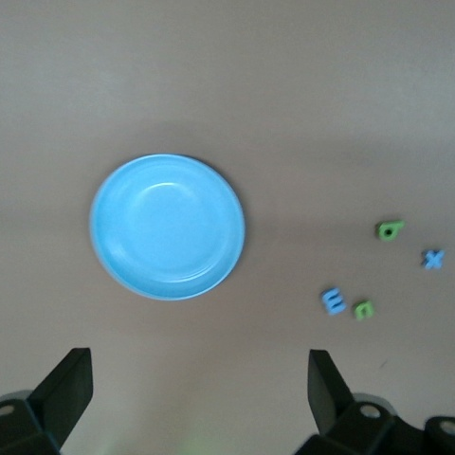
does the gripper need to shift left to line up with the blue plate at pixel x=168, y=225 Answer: yes
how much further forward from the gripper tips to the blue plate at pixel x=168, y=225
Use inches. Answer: 13.4
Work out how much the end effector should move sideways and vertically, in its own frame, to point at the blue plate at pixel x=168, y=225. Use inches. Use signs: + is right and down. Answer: -2.5, -1.6
